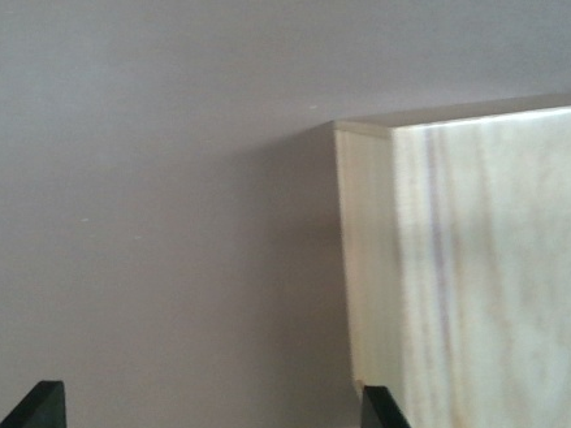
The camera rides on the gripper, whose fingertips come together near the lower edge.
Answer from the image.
(1) Give the along-axis distance from the fingertip plane to the box @ 515,284. Roughly is fine. Reply in plain English.
Solution: Close to 26 cm.
(2) quick check: the box @ 515,284 left or right of the tool tip
Reply in plain English.
Solution: Going by the photo, right.
